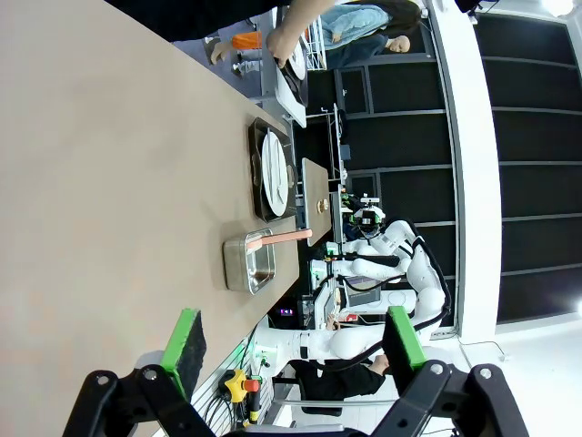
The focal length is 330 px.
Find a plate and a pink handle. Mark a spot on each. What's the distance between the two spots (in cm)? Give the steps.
Plate: at (274, 166), depth: about 98.4 cm
Pink handle: at (271, 238), depth: about 70.6 cm
Difference across the image: about 20.6 cm
Depth difference = 98.4 - 70.6 = 27.8 cm
Total distance = sqrt(difference across the image^2 + depth difference^2) = sqrt(20.6^2 + 27.8^2) = 34.6 cm
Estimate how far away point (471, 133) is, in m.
3.65
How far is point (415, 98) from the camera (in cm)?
406.8
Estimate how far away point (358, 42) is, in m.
2.29
